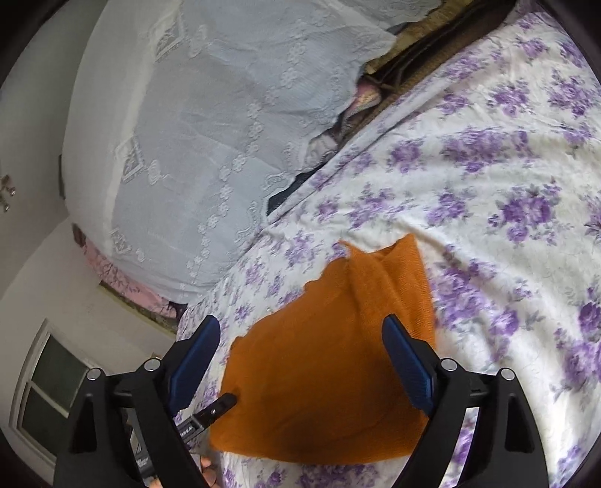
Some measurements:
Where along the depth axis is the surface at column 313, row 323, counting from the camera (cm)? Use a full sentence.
From the lens, the surface at column 313, row 323 is about 23 cm away.
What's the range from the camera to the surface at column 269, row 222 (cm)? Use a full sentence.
The surface at column 269, row 222 sits 58 cm from the camera.
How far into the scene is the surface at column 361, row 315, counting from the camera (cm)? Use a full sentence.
In camera coordinates, the surface at column 361, row 315 has a depth of 18 cm.
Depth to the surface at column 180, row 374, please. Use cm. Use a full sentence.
The surface at column 180, row 374 has a depth from the camera of 7 cm.
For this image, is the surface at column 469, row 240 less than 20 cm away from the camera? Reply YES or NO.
YES
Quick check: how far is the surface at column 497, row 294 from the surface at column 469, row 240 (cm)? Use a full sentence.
In the real scene, the surface at column 497, row 294 and the surface at column 469, row 240 are separated by 6 cm, point to point.
